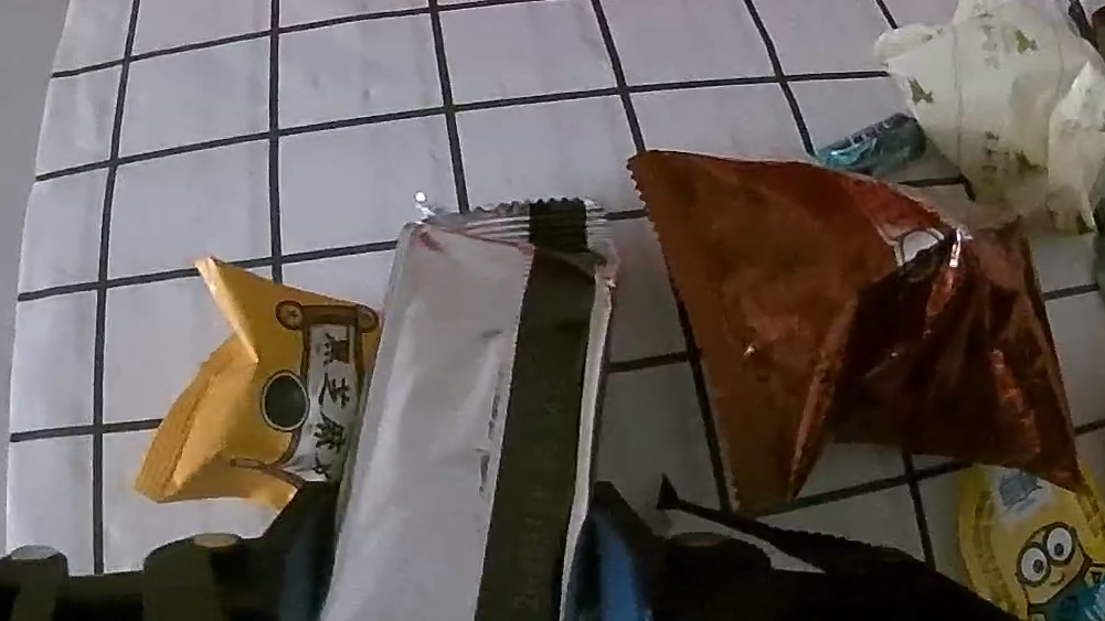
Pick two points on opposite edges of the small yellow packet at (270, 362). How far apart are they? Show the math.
Actual span ~ 4.4 cm
Opposite edges: (233, 496), (292, 287)
Apparent span = sqrt((292 - 233)**2 + (496 - 287)**2) = 217 px
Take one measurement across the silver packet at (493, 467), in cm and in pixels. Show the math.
Actual span ~ 4.2 cm
Opposite edges: (351, 456), (590, 476)
Apparent span = sqrt((590 - 351)**2 + (476 - 456)**2) = 240 px
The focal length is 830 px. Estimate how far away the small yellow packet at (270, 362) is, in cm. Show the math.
Distance from the camera = focal length * actual span / apparent span = 830 * 4.4 / 217 = 16.8 cm
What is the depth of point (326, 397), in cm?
16.3
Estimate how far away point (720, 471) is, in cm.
17.4
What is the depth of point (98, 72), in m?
0.230
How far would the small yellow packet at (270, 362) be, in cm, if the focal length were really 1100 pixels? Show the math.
Distance from the camera = focal length * actual span / apparent span = 1100 * 4.4 / 217 = 22.3 cm
